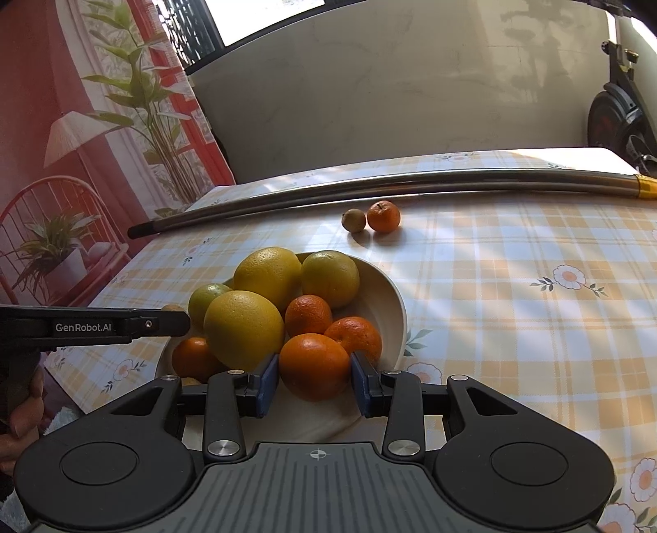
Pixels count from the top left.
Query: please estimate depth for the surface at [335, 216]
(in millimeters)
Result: 388 mm
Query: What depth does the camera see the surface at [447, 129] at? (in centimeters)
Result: 120.3 cm
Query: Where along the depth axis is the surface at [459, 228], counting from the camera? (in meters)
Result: 0.285 m
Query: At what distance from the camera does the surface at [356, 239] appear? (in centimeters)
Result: 33.2 cm
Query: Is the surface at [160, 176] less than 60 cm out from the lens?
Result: No
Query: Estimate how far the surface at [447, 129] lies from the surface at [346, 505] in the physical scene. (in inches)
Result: 60.0 in
